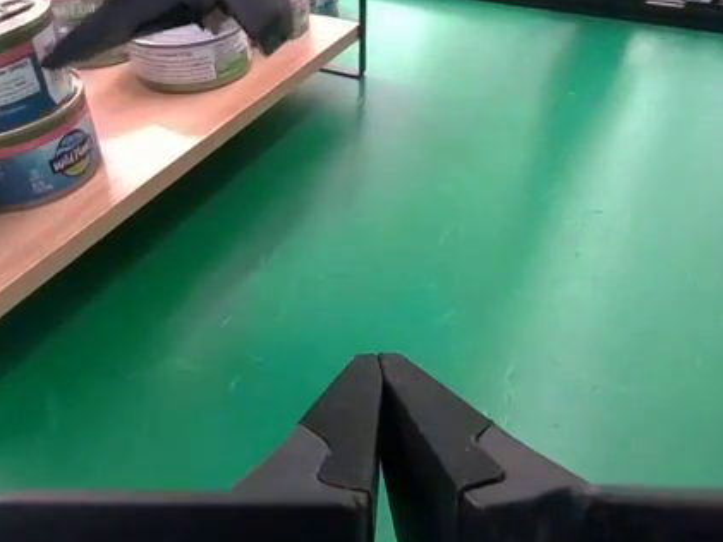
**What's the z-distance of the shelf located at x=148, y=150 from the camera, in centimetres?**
I'd say 31.5 cm.

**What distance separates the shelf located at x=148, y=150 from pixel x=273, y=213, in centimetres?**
About 8.1 cm, straight-line.

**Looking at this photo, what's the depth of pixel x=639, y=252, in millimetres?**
Its depth is about 315 mm.

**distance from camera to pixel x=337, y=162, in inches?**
Maybe 15.2 in.

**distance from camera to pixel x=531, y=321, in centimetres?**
27.8 cm or so.

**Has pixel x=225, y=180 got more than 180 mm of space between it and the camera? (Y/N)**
Y

